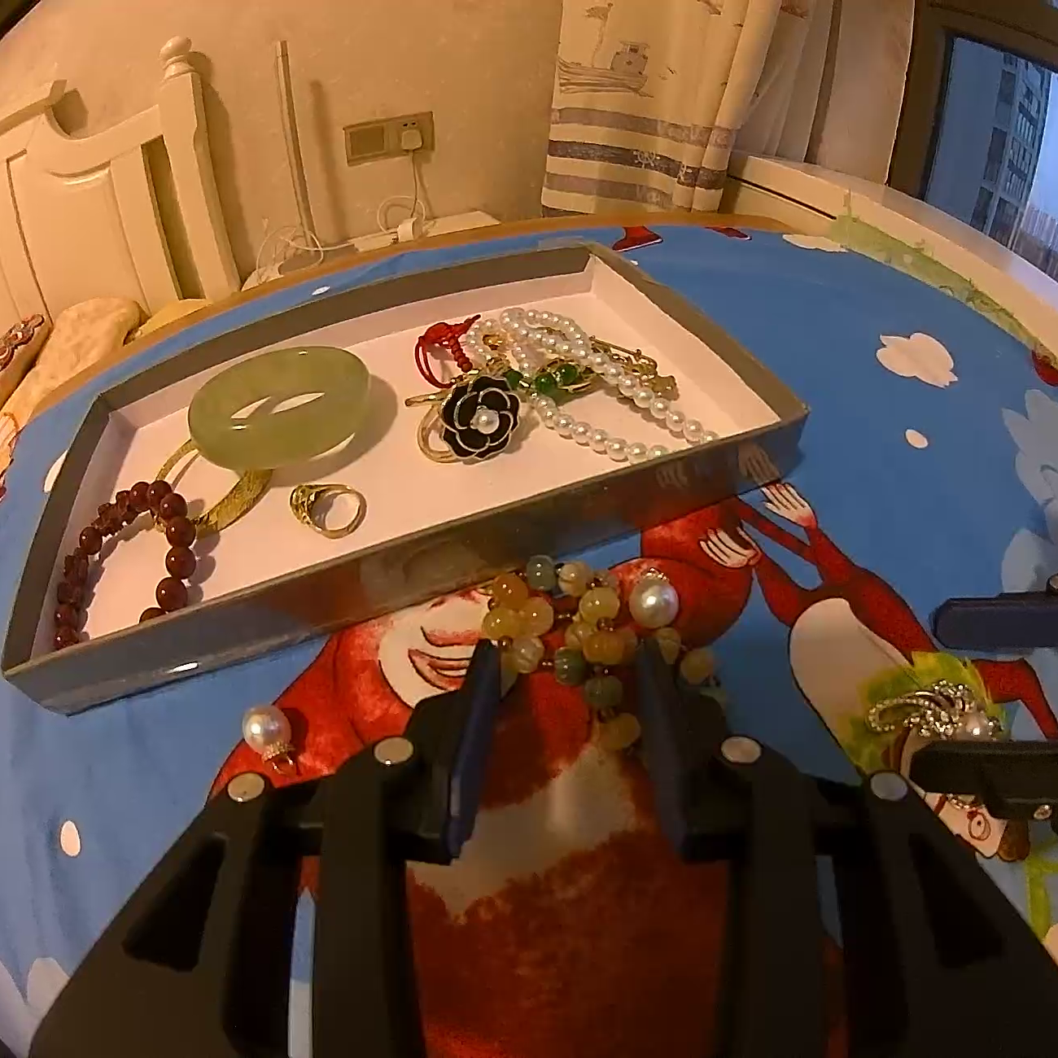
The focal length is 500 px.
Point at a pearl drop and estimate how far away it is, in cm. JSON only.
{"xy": [653, 600], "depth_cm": 13.1}
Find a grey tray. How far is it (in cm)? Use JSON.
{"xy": [243, 638], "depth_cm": 11.5}
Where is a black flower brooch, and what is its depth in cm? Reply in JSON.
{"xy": [480, 418], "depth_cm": 15.9}
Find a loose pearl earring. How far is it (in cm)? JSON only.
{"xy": [264, 727], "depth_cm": 10.3}
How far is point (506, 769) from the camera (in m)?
0.11
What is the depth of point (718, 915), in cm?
8.6
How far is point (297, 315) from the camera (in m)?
0.21
